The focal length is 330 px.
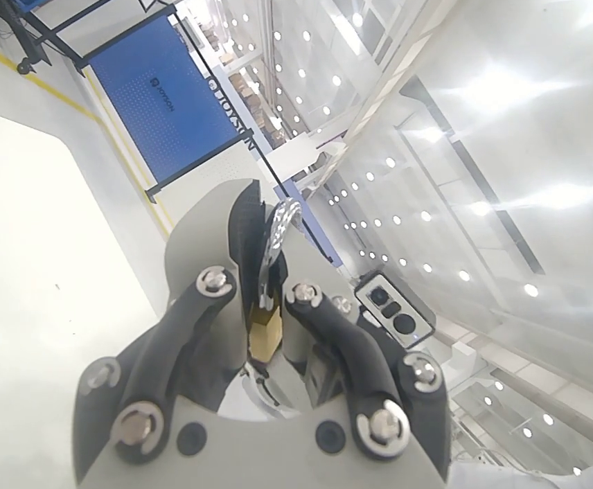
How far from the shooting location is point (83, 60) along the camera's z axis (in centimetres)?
292.8

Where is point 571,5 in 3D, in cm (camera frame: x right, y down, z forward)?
(264.8, -226.6, 291.0)

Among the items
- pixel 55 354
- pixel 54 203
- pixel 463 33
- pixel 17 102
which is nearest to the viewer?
pixel 55 354

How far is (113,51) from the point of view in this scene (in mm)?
2947

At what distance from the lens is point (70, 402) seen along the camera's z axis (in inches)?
13.53

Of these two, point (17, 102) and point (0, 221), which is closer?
point (0, 221)

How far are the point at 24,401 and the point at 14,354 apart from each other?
0.04 meters

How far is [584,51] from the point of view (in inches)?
120.32

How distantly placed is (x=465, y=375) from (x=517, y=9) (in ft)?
22.15

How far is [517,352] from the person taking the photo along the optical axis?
6.60 metres

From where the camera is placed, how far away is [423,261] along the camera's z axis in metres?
7.90

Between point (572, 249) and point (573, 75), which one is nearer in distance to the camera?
point (573, 75)

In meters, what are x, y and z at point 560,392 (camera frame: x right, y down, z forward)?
(4.265, 2.398, 5.617)

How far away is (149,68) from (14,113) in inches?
67.82

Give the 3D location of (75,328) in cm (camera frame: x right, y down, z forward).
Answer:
(-27.7, 10.7, 40.2)

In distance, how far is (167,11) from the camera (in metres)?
2.94

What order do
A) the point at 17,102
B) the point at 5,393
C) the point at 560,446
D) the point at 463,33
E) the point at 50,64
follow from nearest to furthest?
the point at 5,393
the point at 17,102
the point at 50,64
the point at 463,33
the point at 560,446

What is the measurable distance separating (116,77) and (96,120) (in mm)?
512

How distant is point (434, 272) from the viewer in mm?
7777

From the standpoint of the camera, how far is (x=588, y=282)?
4.45 metres

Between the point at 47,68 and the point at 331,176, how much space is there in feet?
23.06

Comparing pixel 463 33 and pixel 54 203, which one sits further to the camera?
pixel 463 33

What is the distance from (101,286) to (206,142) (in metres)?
2.83
